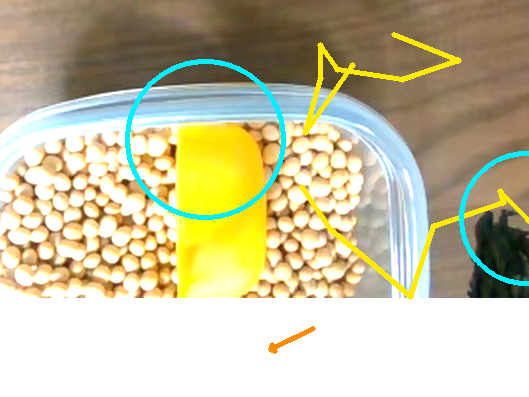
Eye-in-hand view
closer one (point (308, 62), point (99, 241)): Point (99, 241).
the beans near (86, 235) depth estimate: 19.7 cm.
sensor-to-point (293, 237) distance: 22.3 cm.
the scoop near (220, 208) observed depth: 19.8 cm.
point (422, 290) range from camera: 20.4 cm.
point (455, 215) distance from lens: 28.0 cm.
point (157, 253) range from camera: 20.7 cm.
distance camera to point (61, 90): 24.3 cm.
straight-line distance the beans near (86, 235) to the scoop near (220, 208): 5.0 cm.
